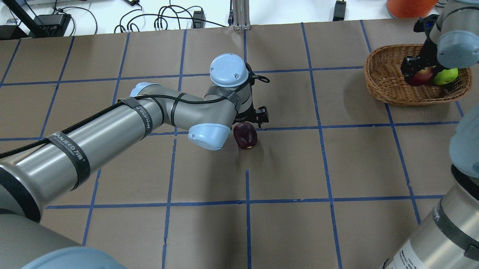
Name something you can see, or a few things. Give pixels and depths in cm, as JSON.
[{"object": "orange bucket with lid", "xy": [399, 9], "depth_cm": 110.6}, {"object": "black power adapter", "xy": [339, 14], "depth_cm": 115.1}, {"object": "black power brick", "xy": [54, 25], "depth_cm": 122.7}, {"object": "aluminium frame post", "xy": [241, 22], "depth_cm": 103.0}]
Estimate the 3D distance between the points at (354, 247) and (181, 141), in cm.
60.8
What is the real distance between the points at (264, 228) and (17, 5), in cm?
137.5
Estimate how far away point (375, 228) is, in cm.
73.9
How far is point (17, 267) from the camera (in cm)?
18.9
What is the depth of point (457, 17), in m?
0.56
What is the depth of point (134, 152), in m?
0.87
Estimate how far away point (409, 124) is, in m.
0.86
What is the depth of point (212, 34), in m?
1.07
